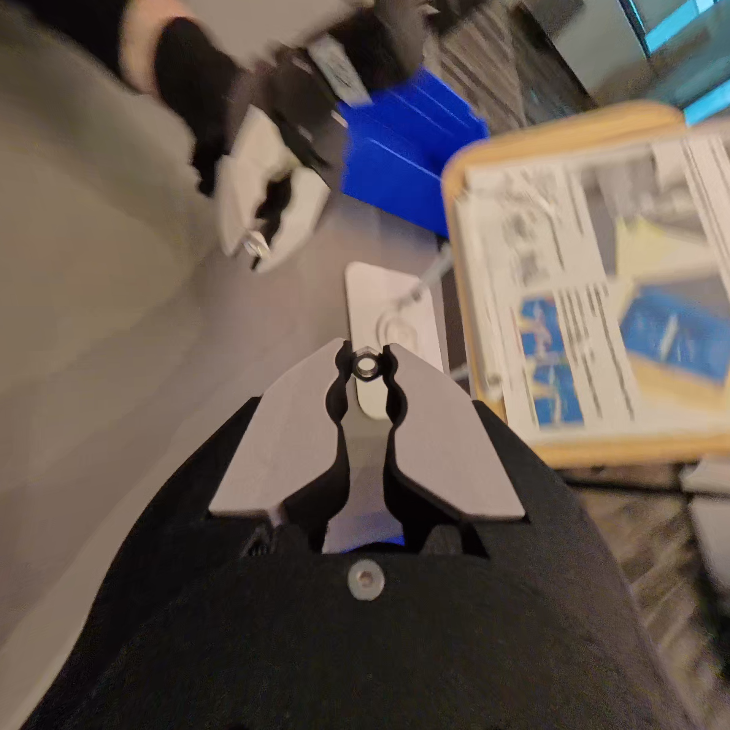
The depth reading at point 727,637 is 108.9 inches.
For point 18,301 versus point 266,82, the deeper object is point 18,301.
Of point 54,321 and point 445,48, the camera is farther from point 445,48.
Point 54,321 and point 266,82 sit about 9.6 inches from each other.
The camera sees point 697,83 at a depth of 159.4 inches.
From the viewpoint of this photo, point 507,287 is 11.8 inches away.
